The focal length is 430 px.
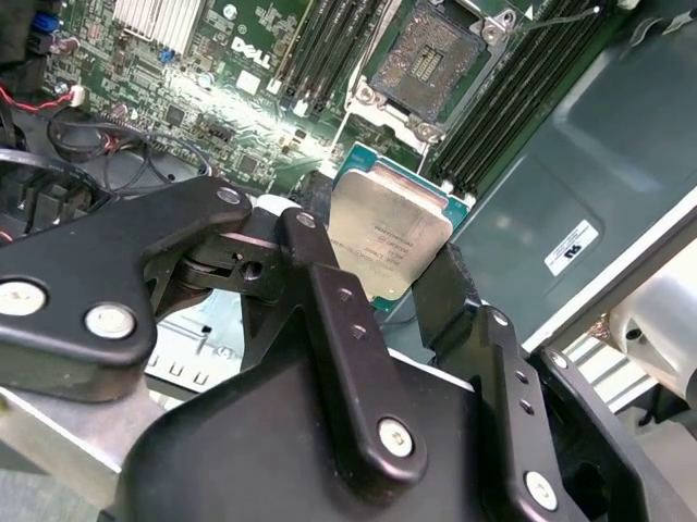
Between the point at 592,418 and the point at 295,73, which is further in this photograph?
the point at 295,73

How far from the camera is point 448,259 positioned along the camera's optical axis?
0.14 m

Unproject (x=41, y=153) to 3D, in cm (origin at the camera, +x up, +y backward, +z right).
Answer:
(7.4, -30.1, -21.4)

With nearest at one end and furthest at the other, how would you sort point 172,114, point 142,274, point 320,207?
point 142,274 < point 320,207 < point 172,114

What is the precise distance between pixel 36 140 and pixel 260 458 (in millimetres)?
334

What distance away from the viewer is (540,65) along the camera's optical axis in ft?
0.90

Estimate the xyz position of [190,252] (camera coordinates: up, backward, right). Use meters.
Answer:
(0.001, -0.096, -0.035)

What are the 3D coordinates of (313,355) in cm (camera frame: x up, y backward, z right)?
(-1.7, -7.7, -0.6)

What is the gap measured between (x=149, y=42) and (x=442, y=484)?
0.30 meters

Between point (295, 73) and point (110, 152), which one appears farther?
point (110, 152)

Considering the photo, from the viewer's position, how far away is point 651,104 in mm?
219

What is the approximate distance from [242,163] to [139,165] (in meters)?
0.08

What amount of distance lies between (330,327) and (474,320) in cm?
6.0

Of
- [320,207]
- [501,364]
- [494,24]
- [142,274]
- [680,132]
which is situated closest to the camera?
[142,274]

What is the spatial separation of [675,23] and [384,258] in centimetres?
21.6

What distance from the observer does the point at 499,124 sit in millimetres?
293

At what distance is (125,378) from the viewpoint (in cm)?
6.0

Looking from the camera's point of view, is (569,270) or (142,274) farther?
(569,270)

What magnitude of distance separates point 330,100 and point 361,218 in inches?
6.96

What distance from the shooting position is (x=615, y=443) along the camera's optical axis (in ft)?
0.29

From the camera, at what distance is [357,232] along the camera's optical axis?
14.3 centimetres

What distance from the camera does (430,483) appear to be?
0.07m

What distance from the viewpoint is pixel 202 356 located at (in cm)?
31.0
